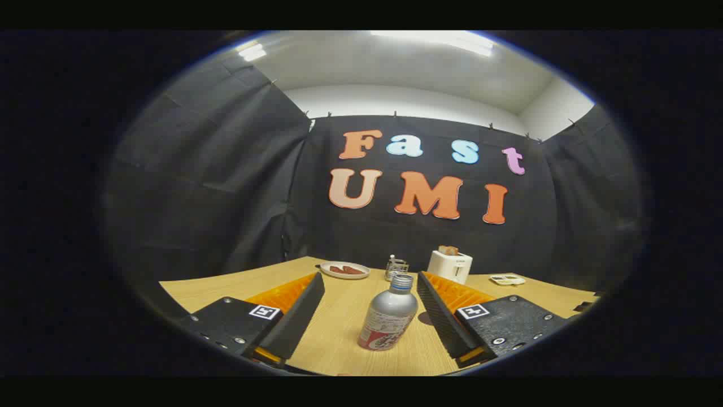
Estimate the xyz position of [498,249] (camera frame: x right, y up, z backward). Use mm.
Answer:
(644, -210, -708)

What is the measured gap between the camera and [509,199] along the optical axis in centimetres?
72.5

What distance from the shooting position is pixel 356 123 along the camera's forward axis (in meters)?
0.958

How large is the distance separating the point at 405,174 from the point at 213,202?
88.2cm

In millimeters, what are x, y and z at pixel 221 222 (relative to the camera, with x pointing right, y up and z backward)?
(-615, -56, -618)

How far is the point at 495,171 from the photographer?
0.762m

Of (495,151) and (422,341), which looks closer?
(422,341)

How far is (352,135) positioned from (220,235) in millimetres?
888

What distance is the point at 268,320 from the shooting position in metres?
0.060

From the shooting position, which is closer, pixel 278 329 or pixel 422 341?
pixel 278 329

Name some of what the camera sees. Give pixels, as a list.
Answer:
- table [237,285]

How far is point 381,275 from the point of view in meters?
0.683

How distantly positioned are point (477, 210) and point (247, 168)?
108.8 cm

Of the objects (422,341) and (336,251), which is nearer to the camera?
(422,341)

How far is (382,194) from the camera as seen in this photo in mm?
869

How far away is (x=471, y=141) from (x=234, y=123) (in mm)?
1176

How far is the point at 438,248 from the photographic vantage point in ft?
2.547

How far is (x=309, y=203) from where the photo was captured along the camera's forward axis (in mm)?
942
